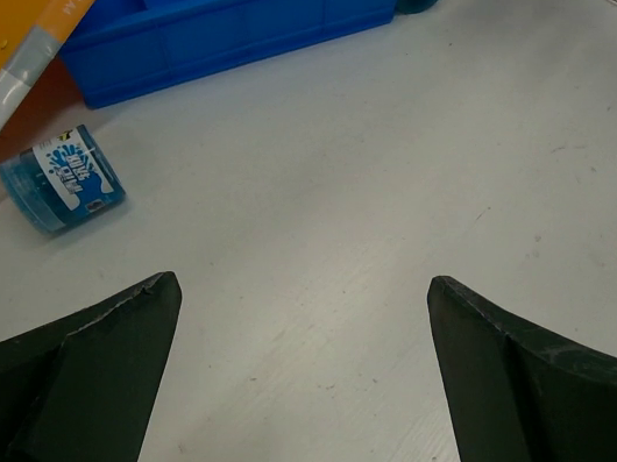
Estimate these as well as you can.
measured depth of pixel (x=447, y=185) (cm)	41.2
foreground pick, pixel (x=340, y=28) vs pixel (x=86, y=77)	pixel (x=86, y=77)
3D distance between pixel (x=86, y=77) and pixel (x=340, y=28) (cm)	25.5
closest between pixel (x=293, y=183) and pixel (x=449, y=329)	pixel (x=449, y=329)
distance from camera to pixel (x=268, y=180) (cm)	41.2
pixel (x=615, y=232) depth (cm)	39.4
